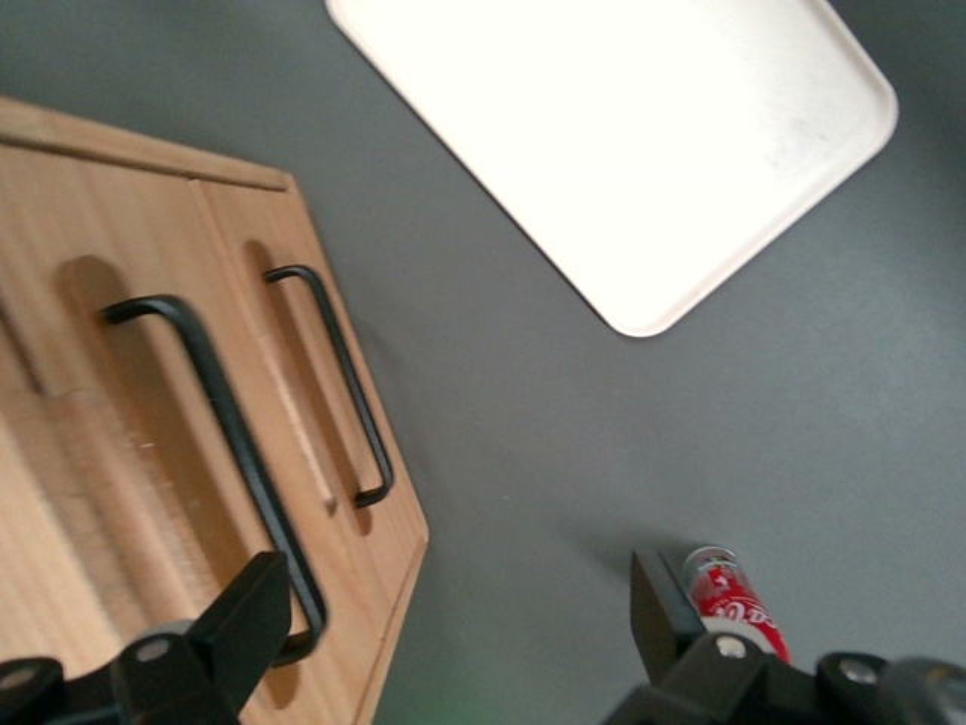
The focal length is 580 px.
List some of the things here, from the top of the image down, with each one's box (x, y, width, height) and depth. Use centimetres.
white tray: [326, 0, 572, 337], 45.7 cm
wooden cabinet: [0, 100, 427, 623], 20.7 cm
red soda can: [682, 547, 109, 116], 49.1 cm

